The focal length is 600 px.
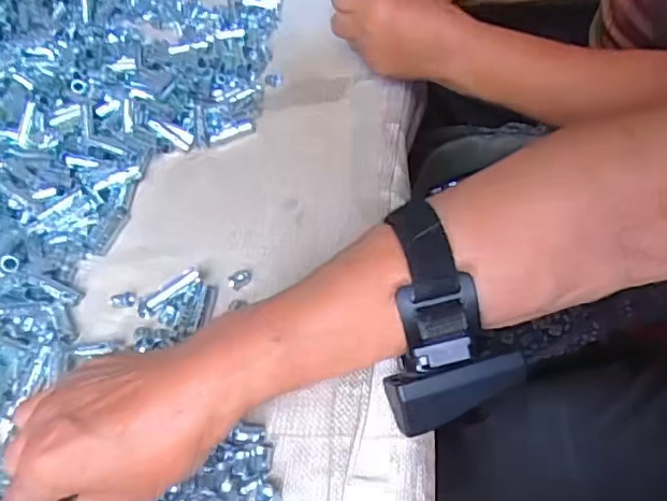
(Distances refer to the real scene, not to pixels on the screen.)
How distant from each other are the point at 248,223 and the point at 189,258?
51mm

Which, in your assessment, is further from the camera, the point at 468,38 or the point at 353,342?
the point at 468,38

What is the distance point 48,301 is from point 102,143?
0.523 feet

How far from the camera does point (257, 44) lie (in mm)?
635

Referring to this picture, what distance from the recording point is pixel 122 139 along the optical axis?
544 millimetres

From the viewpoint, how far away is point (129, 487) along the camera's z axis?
277 millimetres

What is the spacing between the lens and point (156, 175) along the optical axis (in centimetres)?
53.7

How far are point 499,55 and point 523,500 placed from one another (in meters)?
0.324

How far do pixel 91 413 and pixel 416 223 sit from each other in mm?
172

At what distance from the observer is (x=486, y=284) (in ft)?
0.882

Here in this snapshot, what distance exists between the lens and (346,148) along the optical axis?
1.632ft

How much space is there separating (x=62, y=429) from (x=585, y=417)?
30.7cm

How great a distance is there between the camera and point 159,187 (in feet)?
1.726

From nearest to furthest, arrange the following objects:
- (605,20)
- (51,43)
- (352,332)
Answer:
(352,332)
(605,20)
(51,43)

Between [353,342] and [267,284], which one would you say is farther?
[267,284]

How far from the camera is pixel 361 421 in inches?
13.01

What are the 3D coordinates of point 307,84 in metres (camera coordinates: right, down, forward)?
(-0.023, -0.158, 0.575)

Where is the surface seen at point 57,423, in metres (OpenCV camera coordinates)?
(-0.125, 0.079, 0.281)

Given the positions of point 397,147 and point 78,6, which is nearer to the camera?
point 397,147

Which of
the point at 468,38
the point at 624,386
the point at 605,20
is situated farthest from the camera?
the point at 605,20

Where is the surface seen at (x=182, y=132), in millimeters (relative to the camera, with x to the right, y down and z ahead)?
(-133, -105, 544)

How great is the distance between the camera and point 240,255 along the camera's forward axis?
1.449ft

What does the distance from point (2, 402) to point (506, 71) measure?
16.55 inches
